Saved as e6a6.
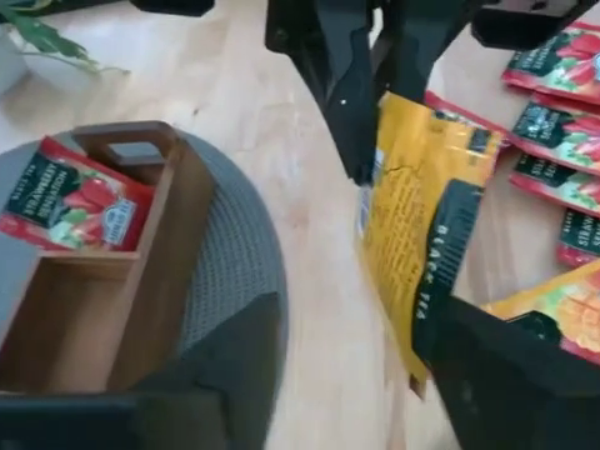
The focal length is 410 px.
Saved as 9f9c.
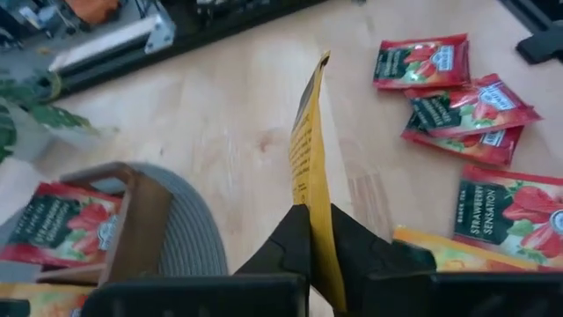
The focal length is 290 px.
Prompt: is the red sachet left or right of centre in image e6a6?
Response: left

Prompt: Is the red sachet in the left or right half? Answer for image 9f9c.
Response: right

